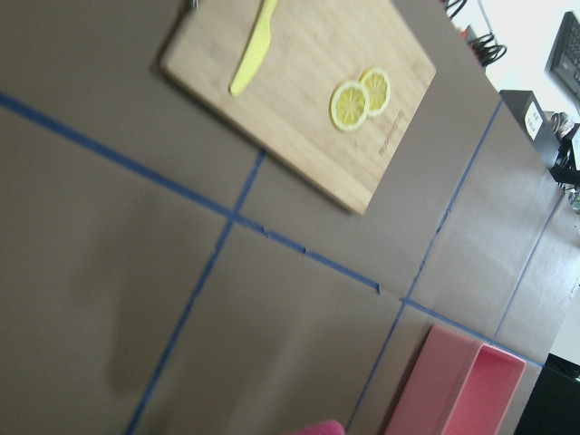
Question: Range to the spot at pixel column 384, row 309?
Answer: ~714 millimeters

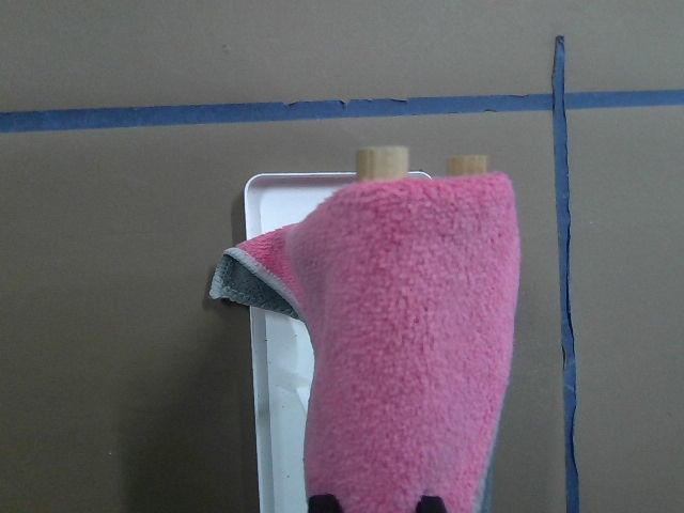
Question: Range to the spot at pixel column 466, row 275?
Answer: ~138 millimeters

